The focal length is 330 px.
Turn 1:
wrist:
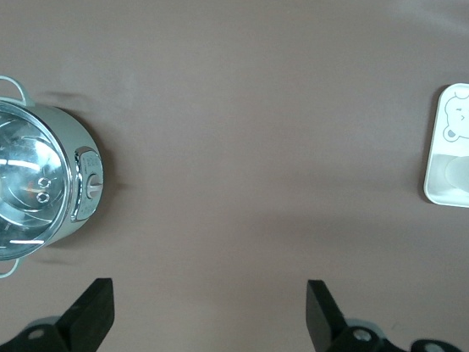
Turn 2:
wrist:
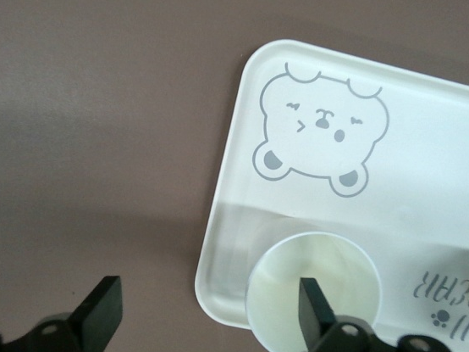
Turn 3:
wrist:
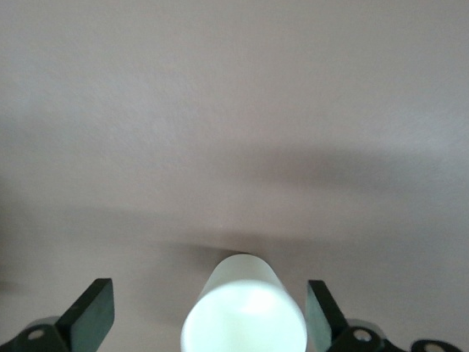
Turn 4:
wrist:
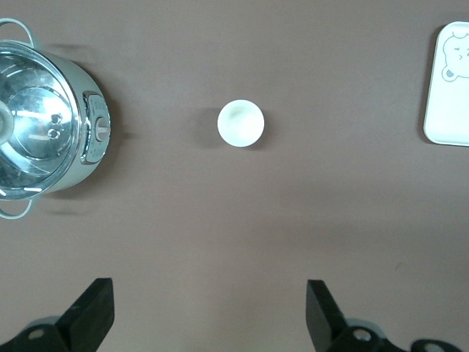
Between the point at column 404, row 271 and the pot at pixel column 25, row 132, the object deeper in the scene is the point at column 404, row 271.
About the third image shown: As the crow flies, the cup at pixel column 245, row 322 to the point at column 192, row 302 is 10.0 centimetres.
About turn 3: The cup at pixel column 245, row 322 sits 20.4 centimetres from the camera.
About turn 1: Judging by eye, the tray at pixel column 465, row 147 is 60.9 centimetres from the camera.
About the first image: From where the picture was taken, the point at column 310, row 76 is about 59.4 centimetres away.
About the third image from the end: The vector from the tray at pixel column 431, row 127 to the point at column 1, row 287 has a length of 36.6 centimetres.
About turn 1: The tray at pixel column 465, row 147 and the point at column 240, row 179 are 42.0 centimetres apart.
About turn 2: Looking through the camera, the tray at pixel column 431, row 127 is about 26.1 centimetres away.
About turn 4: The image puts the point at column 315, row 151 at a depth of 63.4 centimetres.
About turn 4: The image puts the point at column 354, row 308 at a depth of 67.6 centimetres.
